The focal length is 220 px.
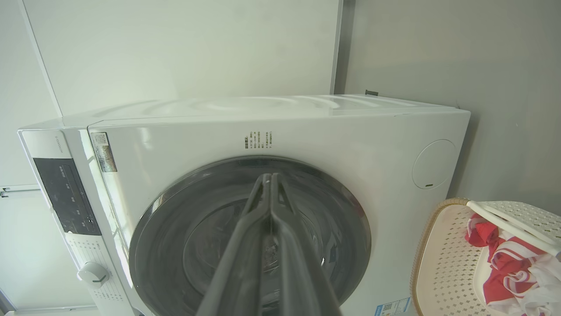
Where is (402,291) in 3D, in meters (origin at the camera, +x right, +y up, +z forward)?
(0.350, -0.338, 0.604)

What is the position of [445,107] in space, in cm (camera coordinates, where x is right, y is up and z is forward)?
(37.3, 15.0, 47.6)

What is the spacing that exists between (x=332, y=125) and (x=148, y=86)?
0.899 meters

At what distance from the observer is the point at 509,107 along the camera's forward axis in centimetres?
38.8

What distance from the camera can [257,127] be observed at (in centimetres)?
38.6

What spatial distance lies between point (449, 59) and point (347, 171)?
1.307ft

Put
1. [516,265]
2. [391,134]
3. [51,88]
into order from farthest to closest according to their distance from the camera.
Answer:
[51,88] → [391,134] → [516,265]

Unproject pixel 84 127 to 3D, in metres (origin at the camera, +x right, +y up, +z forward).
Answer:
(-0.342, 0.082, 0.365)

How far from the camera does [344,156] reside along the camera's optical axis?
1.401 ft

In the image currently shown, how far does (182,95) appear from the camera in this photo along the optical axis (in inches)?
37.93

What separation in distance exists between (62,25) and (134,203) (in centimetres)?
93.5

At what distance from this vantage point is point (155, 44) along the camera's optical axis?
2.840ft

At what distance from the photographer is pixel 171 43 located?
871 mm

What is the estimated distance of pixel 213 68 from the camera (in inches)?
36.98

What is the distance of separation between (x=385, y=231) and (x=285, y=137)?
33.6cm

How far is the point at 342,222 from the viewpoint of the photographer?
1.514 ft

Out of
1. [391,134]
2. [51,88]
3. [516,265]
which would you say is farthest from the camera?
[51,88]

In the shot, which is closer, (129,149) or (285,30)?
(129,149)

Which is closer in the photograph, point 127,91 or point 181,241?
point 181,241

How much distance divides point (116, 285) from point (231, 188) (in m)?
0.381

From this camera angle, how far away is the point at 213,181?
1.255 feet

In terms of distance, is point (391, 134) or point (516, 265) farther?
point (391, 134)

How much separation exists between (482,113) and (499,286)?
339 mm
